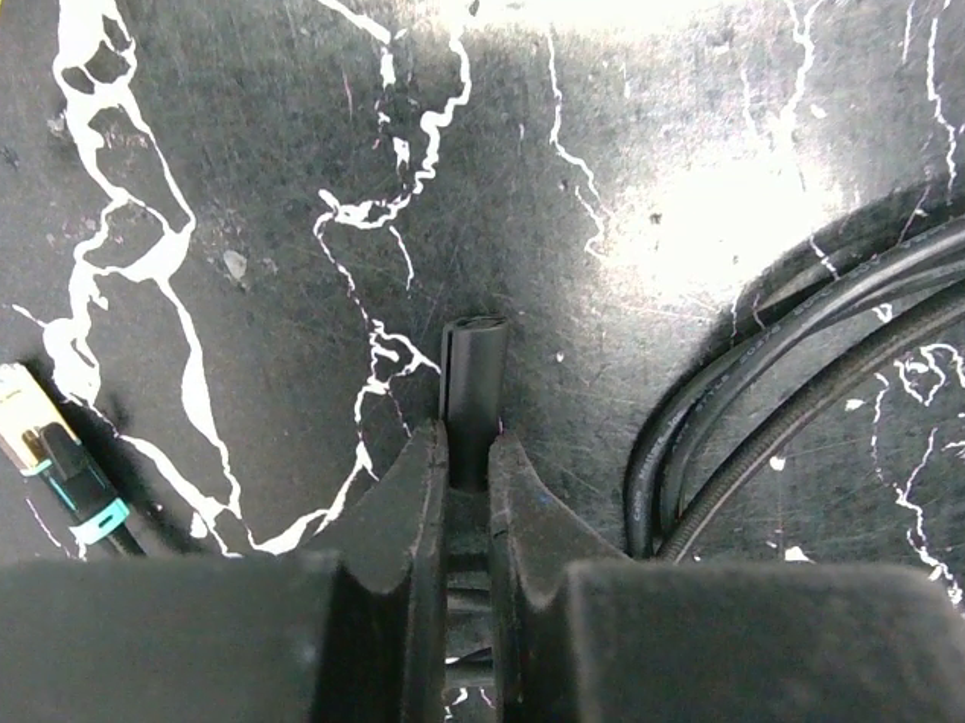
The camera sees the small black tube at (475,335) at a depth of 13.1cm.
The width of the small black tube at (475,335) is 1.3cm.
